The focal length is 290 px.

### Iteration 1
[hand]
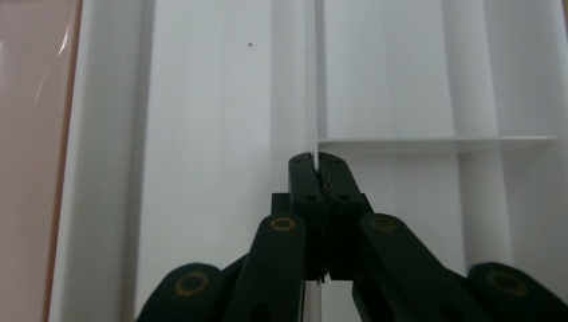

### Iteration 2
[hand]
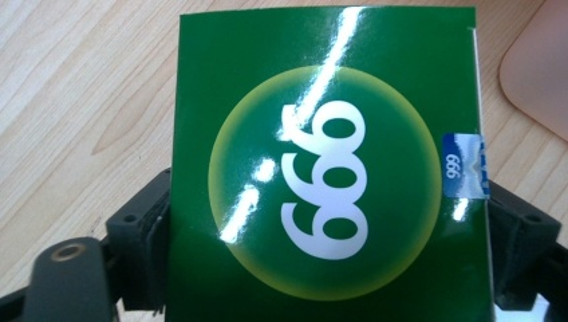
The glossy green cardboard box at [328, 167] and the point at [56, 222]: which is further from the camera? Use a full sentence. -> Of the glossy green cardboard box at [328, 167] and the point at [56, 222], the one sitting further away is the point at [56, 222].
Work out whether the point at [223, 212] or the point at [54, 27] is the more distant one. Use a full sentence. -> From the camera's viewpoint, the farther of the point at [223, 212] and the point at [54, 27] is the point at [54, 27].

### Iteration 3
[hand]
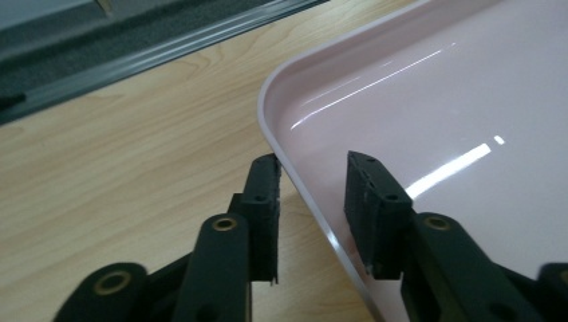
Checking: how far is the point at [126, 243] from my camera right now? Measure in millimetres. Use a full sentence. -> The camera sees the point at [126, 243] at a depth of 203 millimeters.
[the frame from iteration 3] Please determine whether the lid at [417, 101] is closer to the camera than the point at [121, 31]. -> Yes
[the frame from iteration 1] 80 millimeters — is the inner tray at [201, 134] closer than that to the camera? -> No
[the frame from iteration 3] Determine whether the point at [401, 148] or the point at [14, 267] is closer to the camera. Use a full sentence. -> Out of the point at [401, 148] and the point at [14, 267], closest to the camera is the point at [401, 148].
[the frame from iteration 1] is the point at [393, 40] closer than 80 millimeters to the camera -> No
